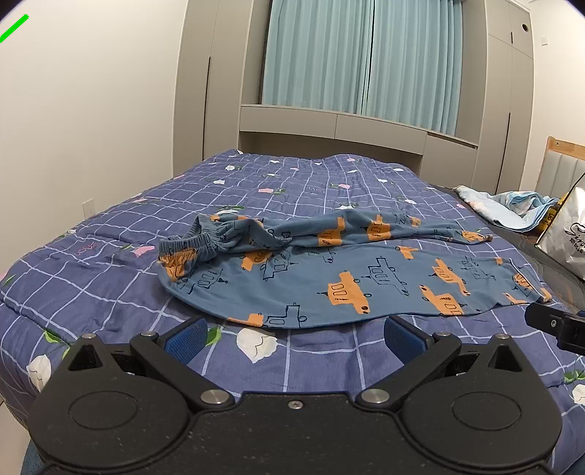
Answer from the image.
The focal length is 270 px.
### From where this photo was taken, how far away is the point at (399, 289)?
about 0.337 m

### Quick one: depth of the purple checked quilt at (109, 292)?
about 0.276 m

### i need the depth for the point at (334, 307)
about 0.305 m

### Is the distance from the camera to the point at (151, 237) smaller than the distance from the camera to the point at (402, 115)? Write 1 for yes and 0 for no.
1

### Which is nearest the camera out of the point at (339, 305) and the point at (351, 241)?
the point at (339, 305)

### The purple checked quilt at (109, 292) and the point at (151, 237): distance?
about 0.163 m

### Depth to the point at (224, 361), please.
about 0.220 m

